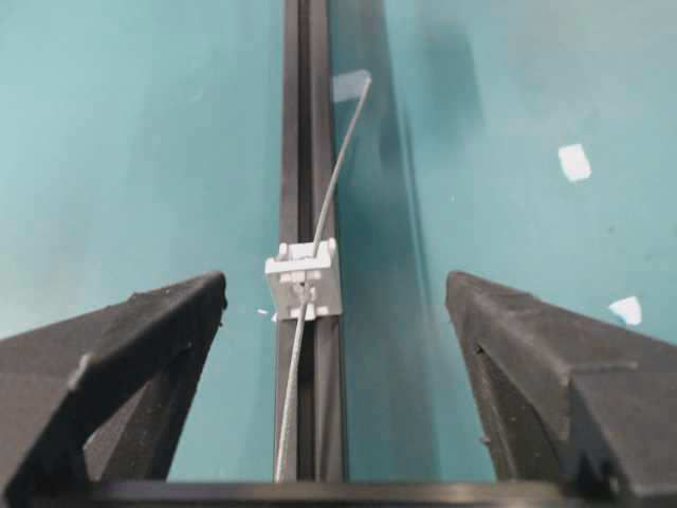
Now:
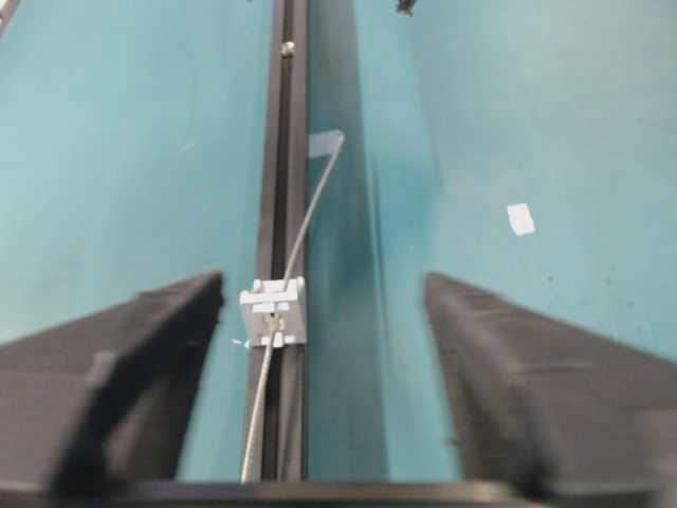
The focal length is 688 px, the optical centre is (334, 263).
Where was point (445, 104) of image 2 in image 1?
[483, 36]
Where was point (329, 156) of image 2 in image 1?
[356, 100]
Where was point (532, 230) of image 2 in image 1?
[588, 174]
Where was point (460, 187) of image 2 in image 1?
[504, 130]
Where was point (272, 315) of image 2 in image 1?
[302, 285]
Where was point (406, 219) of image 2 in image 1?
[445, 168]
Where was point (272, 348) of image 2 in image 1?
[303, 322]
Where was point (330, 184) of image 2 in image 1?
[358, 132]
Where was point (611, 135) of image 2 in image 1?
[674, 64]
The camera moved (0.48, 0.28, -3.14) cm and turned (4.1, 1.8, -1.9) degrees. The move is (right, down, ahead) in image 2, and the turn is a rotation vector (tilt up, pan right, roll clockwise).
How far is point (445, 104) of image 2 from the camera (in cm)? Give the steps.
In image 1: (483, 36)
Lens distortion: small
Corrected for the turn = (483, 36) rotated by (-4.1, -1.8, 1.9) degrees = (464, 95)
Shift in x = 464 − 445 = 19 px
Pixels from centre = 464 − 334 = 130 px
Depth = (focal length × move right − pixels from centre × move ahead) / shift = (688 × 0.48 − 130 × (-3.14)) / 19 = (330.24 − (-408.2)) / 19 = 738.44 / 19 = 38.9 cm
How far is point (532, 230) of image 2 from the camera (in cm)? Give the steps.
In image 1: (588, 174)
Lens distortion: small
Corrected for the turn = (588, 174) rotated by (-4.1, -1.8, 1.9) degrees = (564, 232)
Shift in x = 564 − 532 = 32 px
Pixels from centre = 564 − 334 = 230 px
Depth = (focal length × move right − pixels from centre × move ahead) / shift = (688 × 0.48 − 230 × (-3.14)) / 32 = (330.24 − (-722.2)) / 32 = 1052.44 / 32 = 32.9 cm
